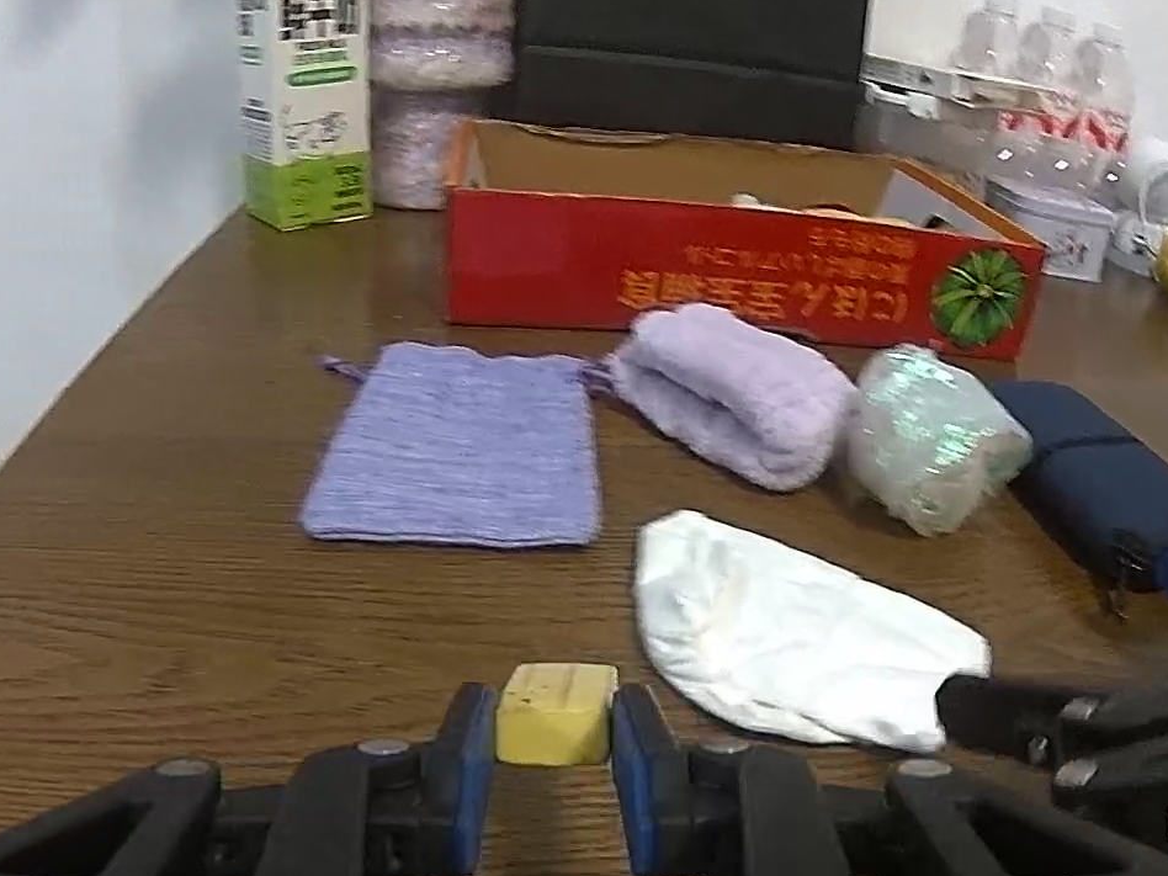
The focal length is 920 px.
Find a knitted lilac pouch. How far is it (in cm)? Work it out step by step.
Pixel: (454, 446)
Edges: (333, 439), (592, 452)
Apparent span = √((592 − 333)² + (452 − 439)²) = 259 px
Actual span ≈ 9.6 cm
Distance from the camera = focal length × actual span ÷ apparent span = 920 × 9.6 ÷ 259 = 34.1 cm
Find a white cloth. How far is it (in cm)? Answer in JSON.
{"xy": [755, 630], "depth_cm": 24.8}
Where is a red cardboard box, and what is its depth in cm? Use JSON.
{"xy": [571, 229], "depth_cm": 42.6}
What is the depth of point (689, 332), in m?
0.348
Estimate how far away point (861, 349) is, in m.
0.466
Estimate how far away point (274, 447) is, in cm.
34.0
